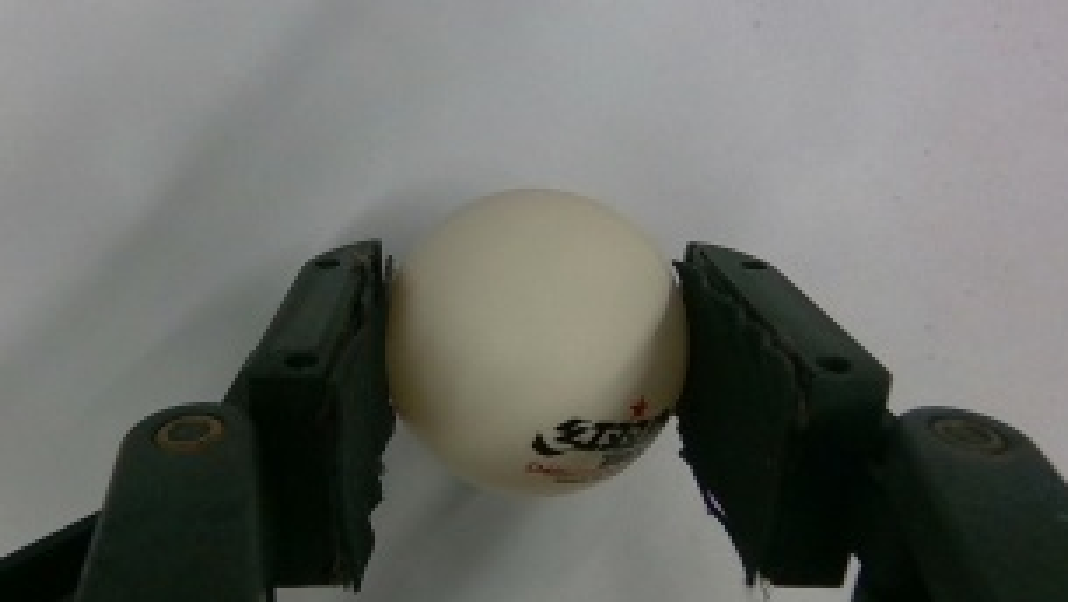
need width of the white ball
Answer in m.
0.032
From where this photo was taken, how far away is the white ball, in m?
0.076
